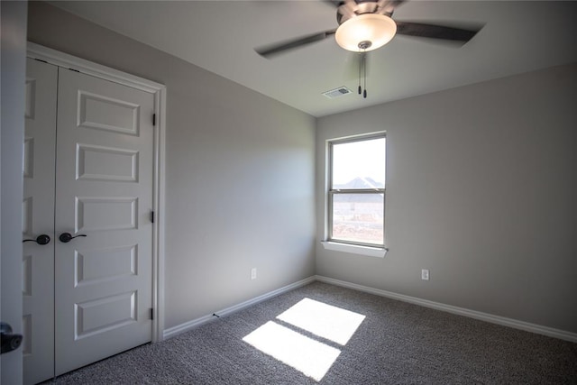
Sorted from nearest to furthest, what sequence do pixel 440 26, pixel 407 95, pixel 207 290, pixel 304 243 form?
pixel 440 26 → pixel 207 290 → pixel 407 95 → pixel 304 243

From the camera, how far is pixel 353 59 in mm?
2357

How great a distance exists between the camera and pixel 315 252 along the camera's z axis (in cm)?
423

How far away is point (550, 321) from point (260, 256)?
292 centimetres

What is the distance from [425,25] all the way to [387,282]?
290 cm

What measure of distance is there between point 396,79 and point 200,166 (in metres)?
2.21

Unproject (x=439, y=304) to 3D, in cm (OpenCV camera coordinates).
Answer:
(173, 128, 313)

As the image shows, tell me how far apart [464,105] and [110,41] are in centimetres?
343

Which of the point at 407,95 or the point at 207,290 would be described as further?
the point at 407,95

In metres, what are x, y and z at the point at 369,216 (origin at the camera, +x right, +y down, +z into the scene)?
(1.11, 0.33, 3.76)

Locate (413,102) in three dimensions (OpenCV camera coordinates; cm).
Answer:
(152, -110, 334)

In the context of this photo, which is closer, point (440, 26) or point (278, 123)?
point (440, 26)

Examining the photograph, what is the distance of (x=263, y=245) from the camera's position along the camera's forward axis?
11.0ft

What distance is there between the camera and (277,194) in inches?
139

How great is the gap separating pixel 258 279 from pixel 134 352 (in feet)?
4.65

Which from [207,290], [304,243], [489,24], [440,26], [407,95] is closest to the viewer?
[440,26]

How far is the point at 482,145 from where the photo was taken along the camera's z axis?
2900 millimetres

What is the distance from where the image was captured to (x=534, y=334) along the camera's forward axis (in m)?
2.58

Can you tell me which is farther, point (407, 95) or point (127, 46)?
point (407, 95)

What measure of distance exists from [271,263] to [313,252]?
0.94 m

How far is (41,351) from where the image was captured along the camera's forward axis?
5.91ft

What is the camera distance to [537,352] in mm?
2258

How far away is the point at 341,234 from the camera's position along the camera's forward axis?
4.06m
